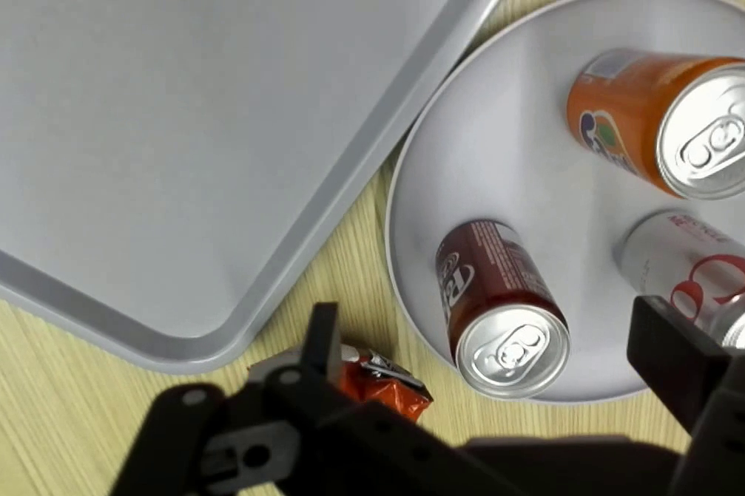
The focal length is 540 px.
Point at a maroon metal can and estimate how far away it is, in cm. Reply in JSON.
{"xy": [499, 300], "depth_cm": 24.5}
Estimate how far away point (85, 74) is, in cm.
29.2
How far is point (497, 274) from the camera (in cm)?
26.4
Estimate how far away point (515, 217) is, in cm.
33.5
